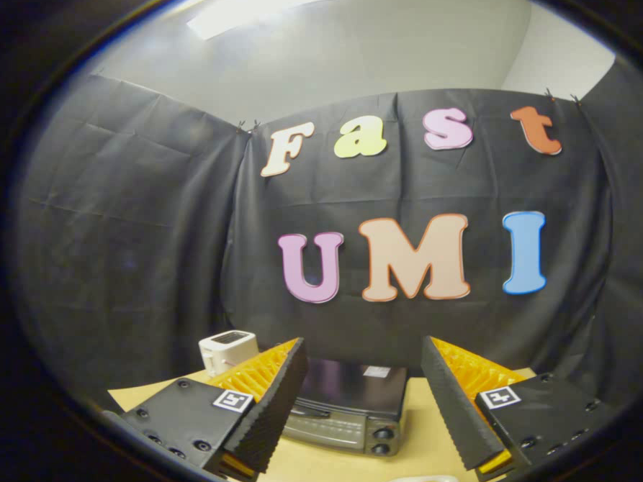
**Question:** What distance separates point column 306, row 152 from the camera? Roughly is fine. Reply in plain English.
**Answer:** 1.02 m from the camera.

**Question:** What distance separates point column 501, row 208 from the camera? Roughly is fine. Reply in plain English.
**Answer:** 0.61 m from the camera.

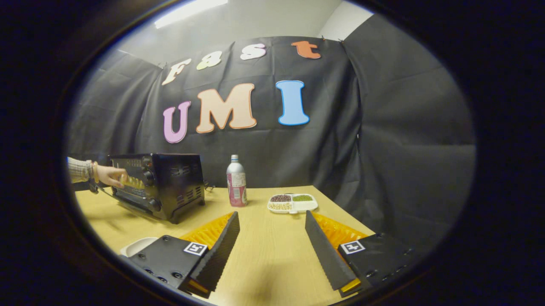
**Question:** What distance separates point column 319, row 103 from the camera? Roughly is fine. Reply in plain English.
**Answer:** 0.73 m from the camera.

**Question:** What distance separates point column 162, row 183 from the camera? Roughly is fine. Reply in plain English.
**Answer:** 0.25 m from the camera.

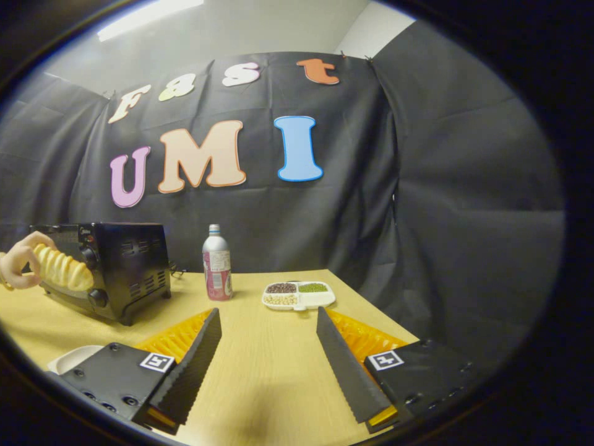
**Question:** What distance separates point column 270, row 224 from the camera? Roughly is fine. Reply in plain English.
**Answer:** 0.77 m from the camera.

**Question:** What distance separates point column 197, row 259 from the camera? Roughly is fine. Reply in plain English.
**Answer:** 0.75 m from the camera.

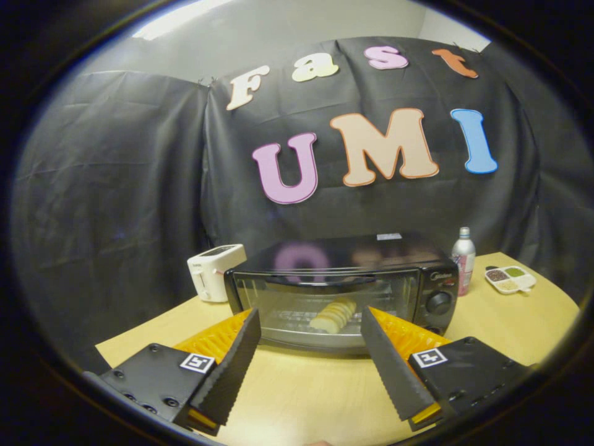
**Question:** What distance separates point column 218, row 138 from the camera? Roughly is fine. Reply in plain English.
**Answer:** 0.93 m from the camera.

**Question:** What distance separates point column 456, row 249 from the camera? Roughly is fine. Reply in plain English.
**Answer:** 0.39 m from the camera.

